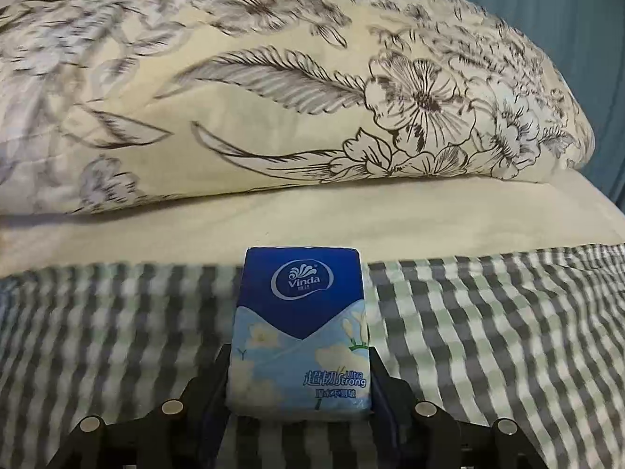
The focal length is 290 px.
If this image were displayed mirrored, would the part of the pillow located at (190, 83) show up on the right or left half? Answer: Right.
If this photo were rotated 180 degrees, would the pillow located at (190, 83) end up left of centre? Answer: No.
